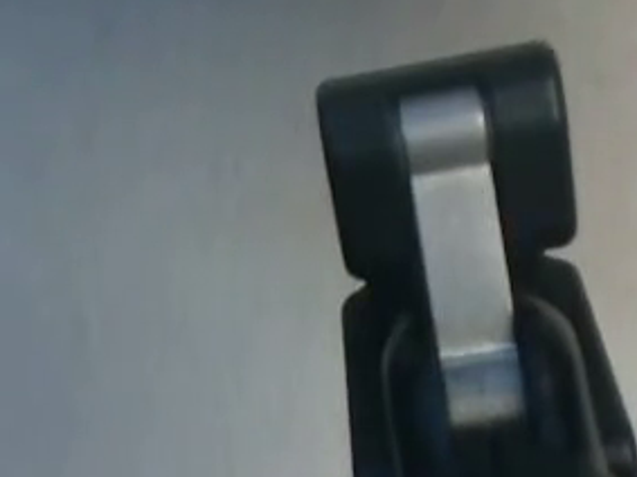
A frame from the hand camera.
distance from the point at [230, 421] to the point at [7, 158] (cm)? Close to 11.9 cm.
Estimate the distance between the camera and the point at [345, 280]. Give it in cm. I'd say 46.7 cm.
So how far is the point at [181, 361] from the point at [345, 280] (cm)? That's roughly 6.4 cm.
